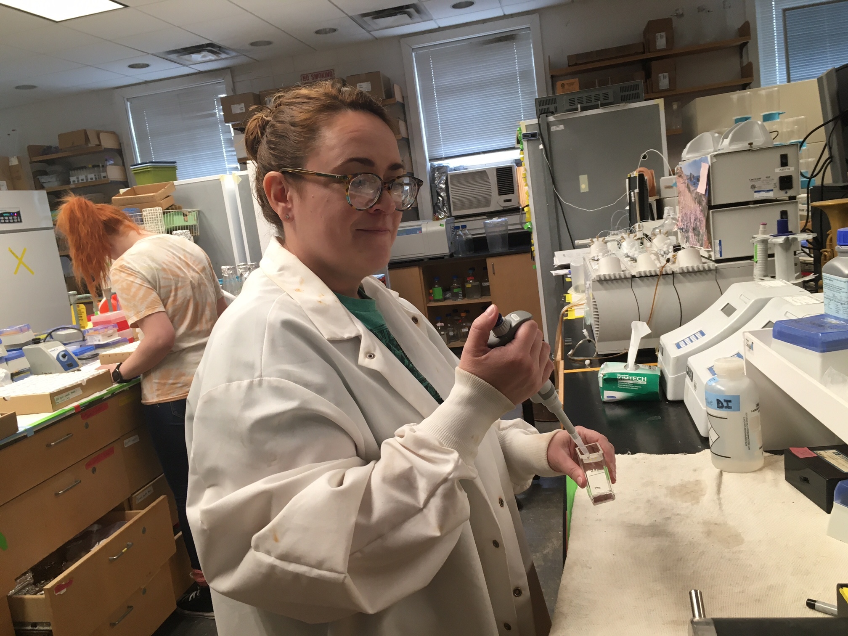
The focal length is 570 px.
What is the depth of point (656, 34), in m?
4.543
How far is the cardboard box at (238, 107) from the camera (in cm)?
516.4
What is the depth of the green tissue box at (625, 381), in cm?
135.5
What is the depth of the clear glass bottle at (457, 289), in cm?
507.0
